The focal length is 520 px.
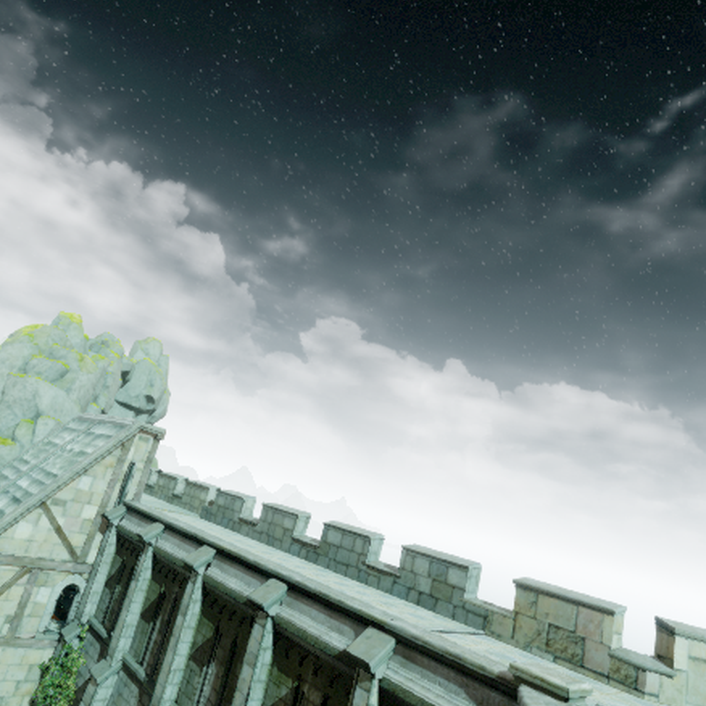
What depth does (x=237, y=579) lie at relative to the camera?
14545 millimetres

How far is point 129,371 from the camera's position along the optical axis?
52.1 metres

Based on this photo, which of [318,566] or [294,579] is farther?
[318,566]

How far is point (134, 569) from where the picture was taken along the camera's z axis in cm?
1892

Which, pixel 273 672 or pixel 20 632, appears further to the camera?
pixel 20 632

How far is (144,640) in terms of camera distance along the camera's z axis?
16.8 m

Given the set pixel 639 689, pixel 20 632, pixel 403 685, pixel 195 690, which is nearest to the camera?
pixel 403 685

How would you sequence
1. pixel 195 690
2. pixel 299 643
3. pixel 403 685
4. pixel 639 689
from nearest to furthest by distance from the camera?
pixel 403 685, pixel 639 689, pixel 299 643, pixel 195 690

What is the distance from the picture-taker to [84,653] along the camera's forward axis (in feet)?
62.4

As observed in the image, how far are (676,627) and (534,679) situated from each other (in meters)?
4.68

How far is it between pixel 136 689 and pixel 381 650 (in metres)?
10.6

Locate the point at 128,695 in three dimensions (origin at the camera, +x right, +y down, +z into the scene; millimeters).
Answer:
(-7235, 11032, 16132)

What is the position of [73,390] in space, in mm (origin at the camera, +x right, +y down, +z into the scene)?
(-19892, 2870, 35490)

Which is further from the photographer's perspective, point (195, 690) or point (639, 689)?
point (195, 690)

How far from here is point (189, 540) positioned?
55.8 feet

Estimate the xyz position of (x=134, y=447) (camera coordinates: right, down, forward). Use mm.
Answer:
(-9654, 4256, 22161)

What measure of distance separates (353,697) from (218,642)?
5.66 meters

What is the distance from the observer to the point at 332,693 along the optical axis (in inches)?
439

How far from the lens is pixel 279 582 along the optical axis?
13.2 metres

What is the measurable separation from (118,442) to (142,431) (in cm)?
121

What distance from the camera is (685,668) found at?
1085 centimetres

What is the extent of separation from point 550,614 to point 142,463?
17259 mm

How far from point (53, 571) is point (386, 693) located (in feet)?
51.8
